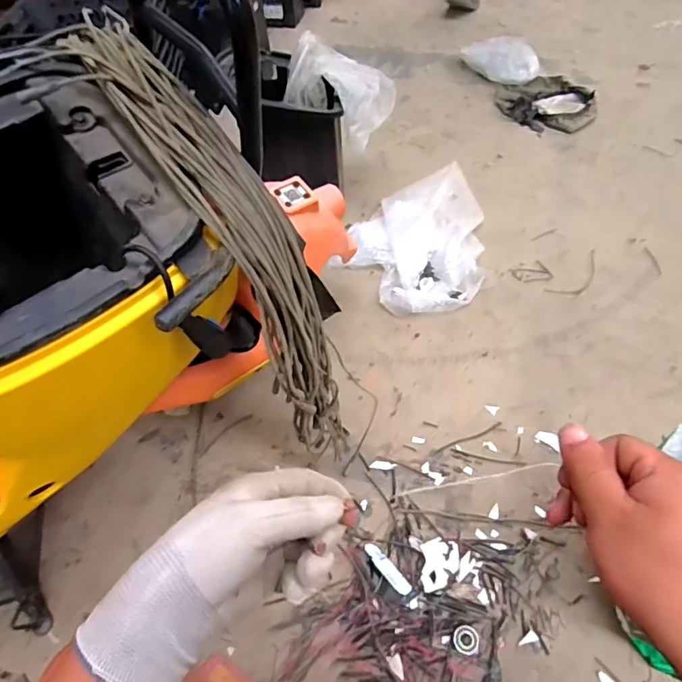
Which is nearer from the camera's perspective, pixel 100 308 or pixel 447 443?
pixel 100 308

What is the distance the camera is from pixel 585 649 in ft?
2.28

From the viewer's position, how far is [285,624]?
2.393 feet

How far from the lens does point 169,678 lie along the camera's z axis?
0.28 metres

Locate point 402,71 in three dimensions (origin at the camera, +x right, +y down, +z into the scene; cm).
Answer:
(21.8, -95.1, 177.5)

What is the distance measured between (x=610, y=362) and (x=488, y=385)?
25.2 centimetres

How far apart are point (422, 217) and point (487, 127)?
52.3 cm

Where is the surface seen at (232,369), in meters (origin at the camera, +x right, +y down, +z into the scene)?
(-0.169, 0.044, 0.786)

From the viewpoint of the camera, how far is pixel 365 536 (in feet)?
2.64

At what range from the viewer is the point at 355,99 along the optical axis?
1.06 metres

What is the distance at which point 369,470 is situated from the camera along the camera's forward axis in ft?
2.87

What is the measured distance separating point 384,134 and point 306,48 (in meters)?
0.45

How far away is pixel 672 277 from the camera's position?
43.46 inches

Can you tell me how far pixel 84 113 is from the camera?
47.6 cm

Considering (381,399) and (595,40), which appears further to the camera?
(595,40)

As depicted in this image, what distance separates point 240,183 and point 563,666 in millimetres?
743

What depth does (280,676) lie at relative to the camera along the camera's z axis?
0.70 metres

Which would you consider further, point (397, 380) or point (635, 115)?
point (635, 115)

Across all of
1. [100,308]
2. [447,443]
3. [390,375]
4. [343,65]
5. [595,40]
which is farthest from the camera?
[595,40]

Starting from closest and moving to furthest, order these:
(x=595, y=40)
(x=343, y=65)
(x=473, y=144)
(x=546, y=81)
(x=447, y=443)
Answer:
(x=447, y=443) < (x=343, y=65) < (x=473, y=144) < (x=546, y=81) < (x=595, y=40)

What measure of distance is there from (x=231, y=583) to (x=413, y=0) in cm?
263.6

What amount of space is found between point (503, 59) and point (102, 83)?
5.102 feet

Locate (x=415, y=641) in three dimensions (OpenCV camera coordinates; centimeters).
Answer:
(10.5, 42.5, 71.2)
